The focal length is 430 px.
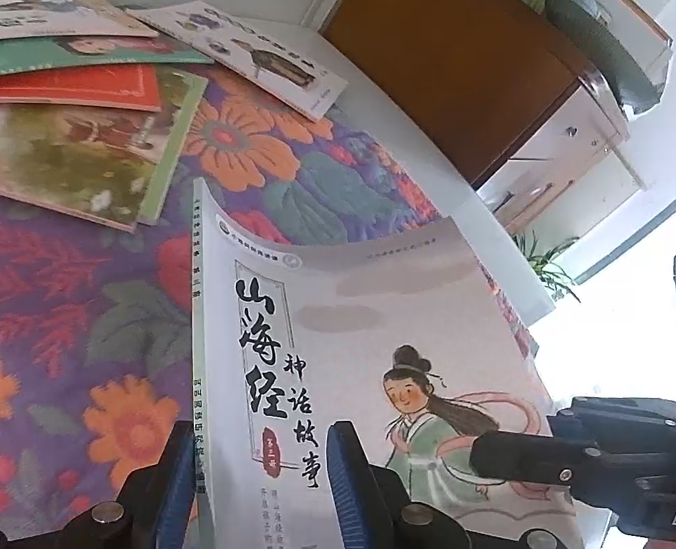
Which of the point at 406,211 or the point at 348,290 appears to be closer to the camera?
the point at 348,290

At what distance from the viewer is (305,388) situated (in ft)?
0.532

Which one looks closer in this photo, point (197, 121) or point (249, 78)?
point (197, 121)

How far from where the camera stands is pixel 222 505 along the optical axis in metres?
0.109

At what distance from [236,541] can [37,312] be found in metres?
0.141

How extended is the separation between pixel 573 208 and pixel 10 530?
194.4cm

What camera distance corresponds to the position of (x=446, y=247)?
232mm

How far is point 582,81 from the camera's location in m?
0.411

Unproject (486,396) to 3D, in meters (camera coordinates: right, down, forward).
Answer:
(0.067, 0.051, 0.173)

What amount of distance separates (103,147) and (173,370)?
14.9 centimetres

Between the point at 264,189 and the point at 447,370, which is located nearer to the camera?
the point at 447,370

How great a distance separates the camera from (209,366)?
135mm

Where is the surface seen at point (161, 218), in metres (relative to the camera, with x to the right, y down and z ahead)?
(-0.103, -0.035, 0.234)

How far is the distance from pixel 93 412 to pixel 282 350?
0.088 metres

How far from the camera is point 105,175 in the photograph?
217mm

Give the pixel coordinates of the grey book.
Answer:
(356, 416)

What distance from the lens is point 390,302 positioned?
0.677 ft

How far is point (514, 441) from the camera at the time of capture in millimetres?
147
